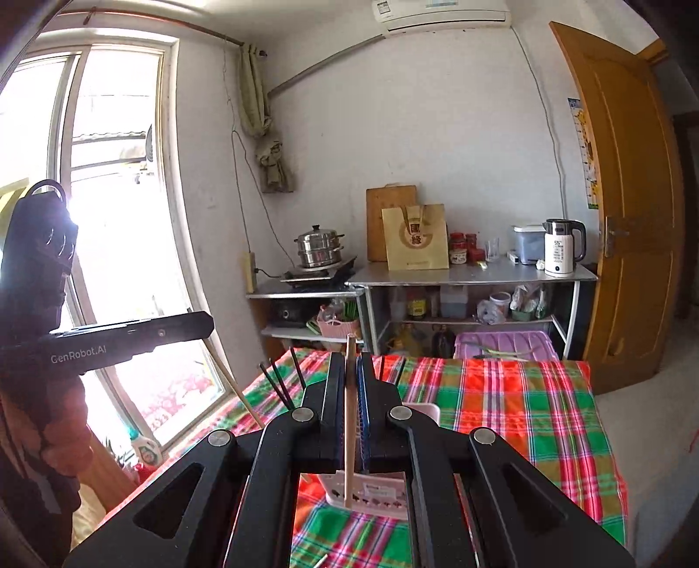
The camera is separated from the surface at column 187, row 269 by 1.2m.
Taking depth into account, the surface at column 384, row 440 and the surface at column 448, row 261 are 1.3m apart.
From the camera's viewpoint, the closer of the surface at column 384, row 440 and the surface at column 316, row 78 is the surface at column 384, row 440.
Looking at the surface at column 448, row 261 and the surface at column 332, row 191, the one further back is the surface at column 332, row 191.
